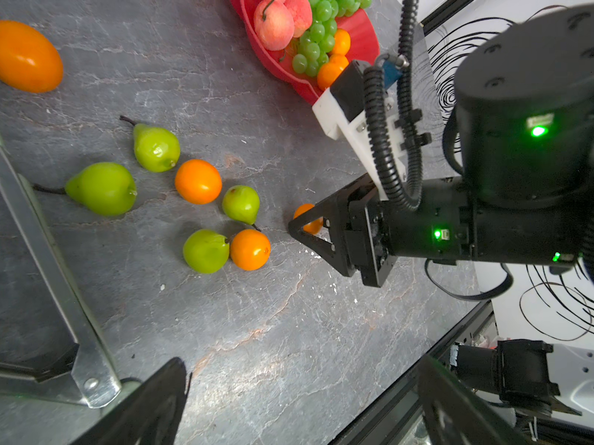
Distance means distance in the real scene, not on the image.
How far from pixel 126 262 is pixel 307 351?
17.8 centimetres

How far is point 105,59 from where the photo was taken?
18.6cm

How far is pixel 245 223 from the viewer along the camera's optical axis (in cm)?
21.9

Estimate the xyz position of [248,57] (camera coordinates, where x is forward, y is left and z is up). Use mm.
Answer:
(271, 52, 166)

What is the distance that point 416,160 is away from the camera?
174 millimetres

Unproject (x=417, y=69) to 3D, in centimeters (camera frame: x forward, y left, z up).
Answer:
(60.4, -29.3, 34.9)

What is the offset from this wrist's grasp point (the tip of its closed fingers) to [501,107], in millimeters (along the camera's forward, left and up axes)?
(0, -77, 93)

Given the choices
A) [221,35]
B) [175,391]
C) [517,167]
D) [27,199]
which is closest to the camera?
[175,391]

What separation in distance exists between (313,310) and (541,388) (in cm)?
32.7

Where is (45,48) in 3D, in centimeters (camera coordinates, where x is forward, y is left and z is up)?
(14.6, 14.3, 9.3)

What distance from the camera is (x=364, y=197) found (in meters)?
0.17

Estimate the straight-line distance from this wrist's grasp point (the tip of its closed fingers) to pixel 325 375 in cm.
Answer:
19.5

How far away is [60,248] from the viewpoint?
15.3 centimetres

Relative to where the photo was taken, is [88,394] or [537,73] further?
[88,394]

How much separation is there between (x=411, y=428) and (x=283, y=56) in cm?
47.9

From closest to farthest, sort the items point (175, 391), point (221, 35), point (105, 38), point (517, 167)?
point (175, 391), point (517, 167), point (105, 38), point (221, 35)

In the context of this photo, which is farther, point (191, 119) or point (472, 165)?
point (191, 119)

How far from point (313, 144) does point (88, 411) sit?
0.29 meters

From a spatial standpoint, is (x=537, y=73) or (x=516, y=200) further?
(x=516, y=200)

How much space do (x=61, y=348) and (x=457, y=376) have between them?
0.52 meters

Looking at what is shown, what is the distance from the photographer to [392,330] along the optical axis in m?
0.35

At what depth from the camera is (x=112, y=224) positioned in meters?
0.17

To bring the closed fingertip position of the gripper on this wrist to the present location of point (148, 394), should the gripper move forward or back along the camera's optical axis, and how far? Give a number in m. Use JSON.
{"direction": "back", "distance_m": 0.021}

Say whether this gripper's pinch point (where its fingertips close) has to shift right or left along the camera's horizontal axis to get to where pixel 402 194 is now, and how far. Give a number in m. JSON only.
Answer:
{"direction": "right", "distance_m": 0.058}

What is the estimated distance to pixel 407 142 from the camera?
17.5 centimetres

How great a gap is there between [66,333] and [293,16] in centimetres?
33.3

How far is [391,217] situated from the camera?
183mm
